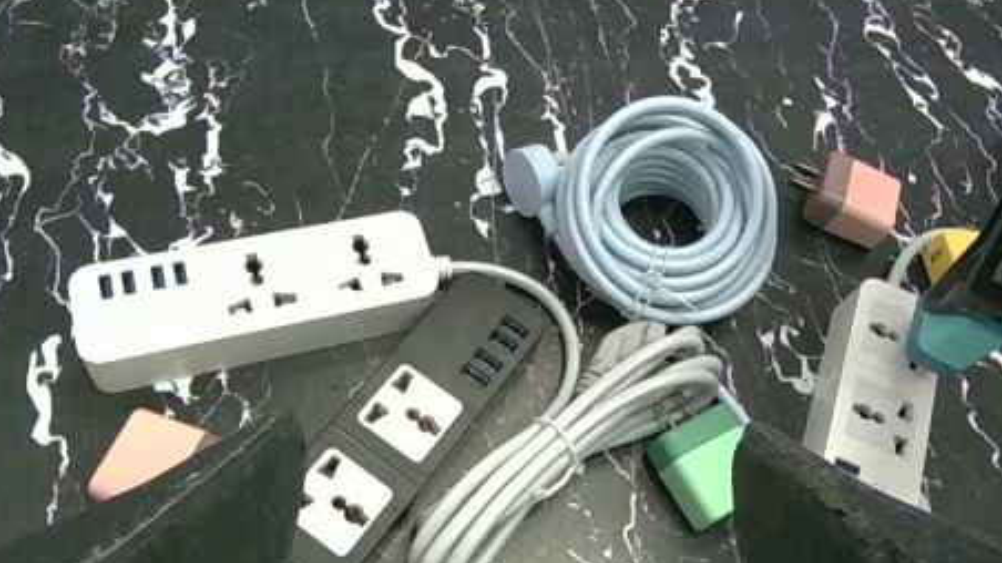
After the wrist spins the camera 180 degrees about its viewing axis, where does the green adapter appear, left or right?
Left
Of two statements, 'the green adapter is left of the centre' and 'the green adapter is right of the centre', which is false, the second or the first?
The first
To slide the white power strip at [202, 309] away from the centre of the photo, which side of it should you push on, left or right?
Right
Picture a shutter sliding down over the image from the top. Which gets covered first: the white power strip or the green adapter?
The white power strip
